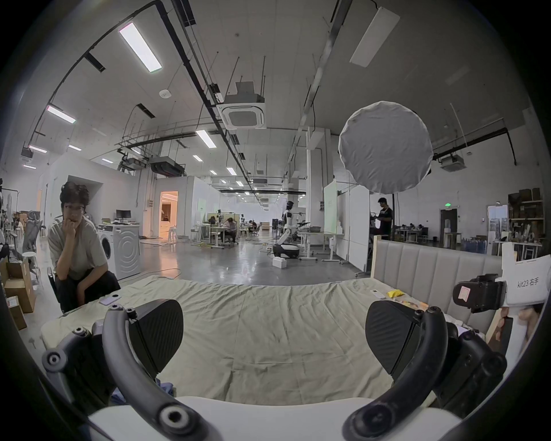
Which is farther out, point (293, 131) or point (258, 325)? point (293, 131)
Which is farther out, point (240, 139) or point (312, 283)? point (240, 139)
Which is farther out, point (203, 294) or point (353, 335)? point (203, 294)
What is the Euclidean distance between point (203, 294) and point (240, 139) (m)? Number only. 8.03
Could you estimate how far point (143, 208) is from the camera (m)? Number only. 5.73
